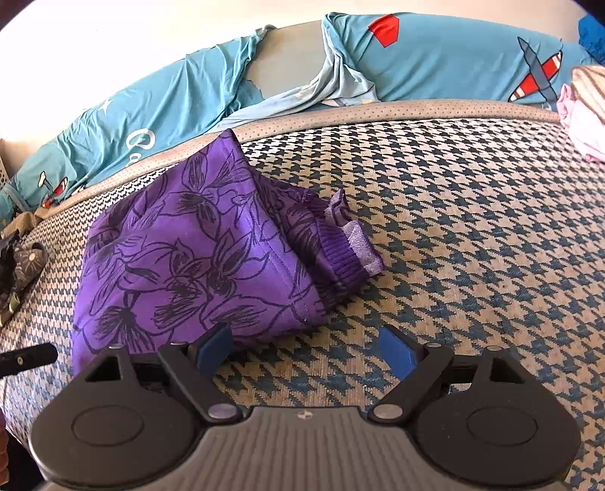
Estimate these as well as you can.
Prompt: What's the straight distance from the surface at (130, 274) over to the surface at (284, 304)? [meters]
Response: 0.143

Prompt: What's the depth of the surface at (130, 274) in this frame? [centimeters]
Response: 21.2

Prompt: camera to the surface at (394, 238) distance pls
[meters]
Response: 0.241

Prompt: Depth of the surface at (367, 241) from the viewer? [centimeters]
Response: 20.0

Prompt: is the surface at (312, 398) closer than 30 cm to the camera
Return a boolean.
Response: True

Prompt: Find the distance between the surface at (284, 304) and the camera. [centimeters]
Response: 18.5

